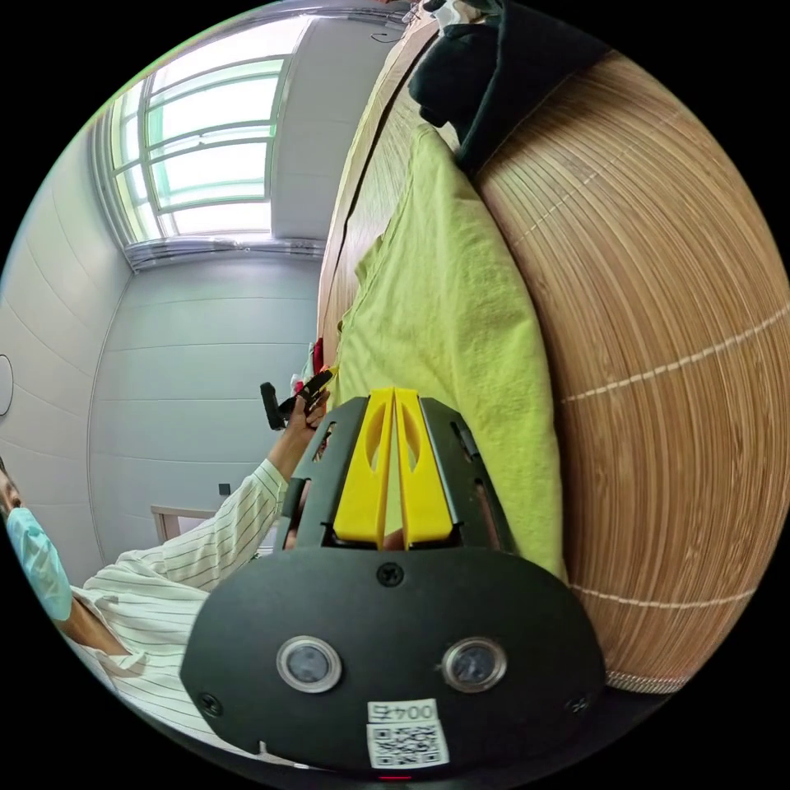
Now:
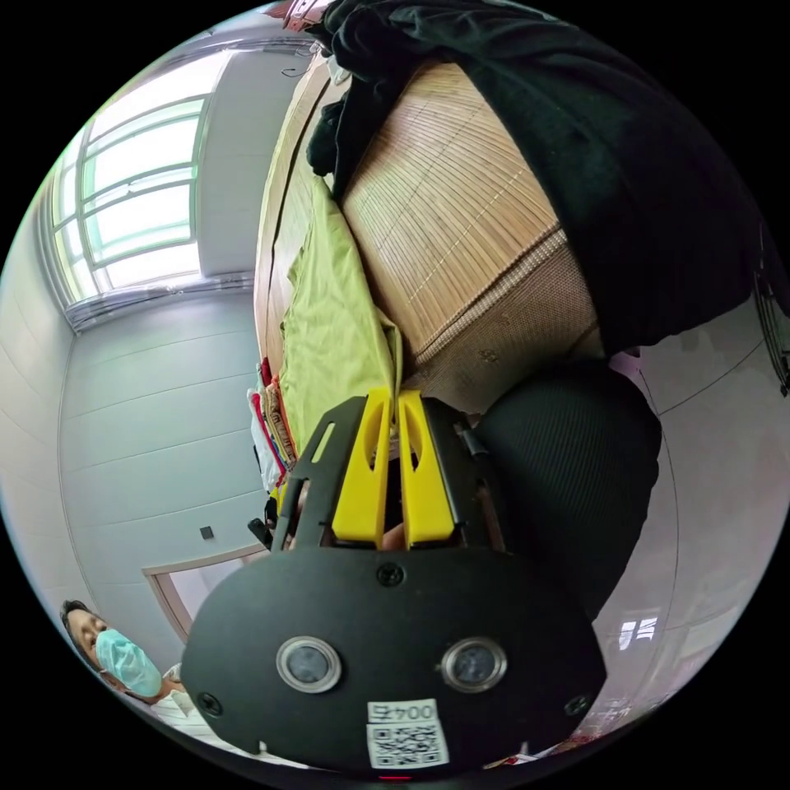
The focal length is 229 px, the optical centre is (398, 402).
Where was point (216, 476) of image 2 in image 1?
[251, 438]
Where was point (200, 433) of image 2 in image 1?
[244, 393]
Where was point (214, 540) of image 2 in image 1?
[234, 497]
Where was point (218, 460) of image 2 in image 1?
[256, 423]
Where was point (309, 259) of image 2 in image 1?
[390, 259]
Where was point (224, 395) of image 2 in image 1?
[275, 360]
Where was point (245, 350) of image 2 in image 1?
[307, 320]
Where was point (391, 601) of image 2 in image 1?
on the gripper
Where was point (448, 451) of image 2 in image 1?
on the gripper
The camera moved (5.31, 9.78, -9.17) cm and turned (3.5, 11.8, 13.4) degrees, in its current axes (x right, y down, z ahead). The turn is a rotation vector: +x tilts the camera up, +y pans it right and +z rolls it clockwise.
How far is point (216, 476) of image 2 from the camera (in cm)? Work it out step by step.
Match in image 1: (251, 438)
Lens distortion: too large to triangulate
Depth ~ 136.6 cm
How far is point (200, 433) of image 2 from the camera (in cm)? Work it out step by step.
Match in image 1: (244, 393)
Lens distortion: too large to triangulate
Depth ~ 139.9 cm
